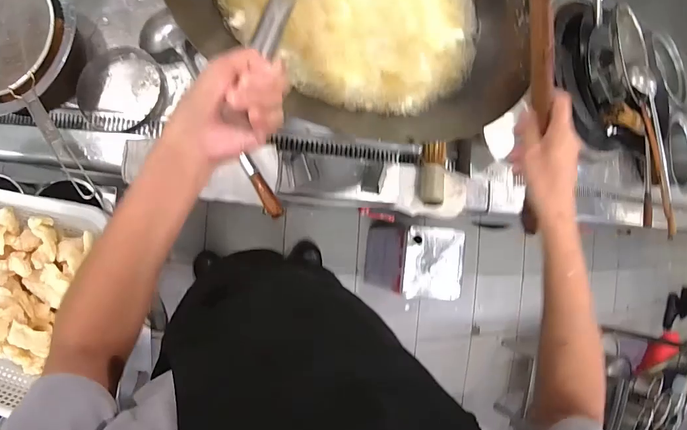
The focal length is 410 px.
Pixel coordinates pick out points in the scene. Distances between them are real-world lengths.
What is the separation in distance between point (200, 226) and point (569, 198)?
1.334 metres

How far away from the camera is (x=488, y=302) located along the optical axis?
6.153ft

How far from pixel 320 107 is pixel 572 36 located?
0.832 meters

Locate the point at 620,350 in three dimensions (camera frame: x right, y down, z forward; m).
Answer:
(1.607, 0.806, 1.862)

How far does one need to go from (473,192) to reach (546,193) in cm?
54.6

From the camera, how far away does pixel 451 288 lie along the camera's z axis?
1404 millimetres

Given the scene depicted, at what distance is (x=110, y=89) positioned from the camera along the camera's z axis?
2.378 feet

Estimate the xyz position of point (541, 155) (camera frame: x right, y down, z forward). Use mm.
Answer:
(204, -58, 379)

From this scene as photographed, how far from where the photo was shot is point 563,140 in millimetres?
374

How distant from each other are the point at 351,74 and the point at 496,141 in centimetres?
38.2

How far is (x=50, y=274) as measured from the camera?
499 millimetres

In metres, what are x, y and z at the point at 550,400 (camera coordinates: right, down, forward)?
(0.235, 0.212, 0.381)

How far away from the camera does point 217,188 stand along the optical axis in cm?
71.0

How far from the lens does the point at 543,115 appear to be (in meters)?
0.402

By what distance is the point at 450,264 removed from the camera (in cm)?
139.5

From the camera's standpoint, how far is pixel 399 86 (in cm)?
64.6
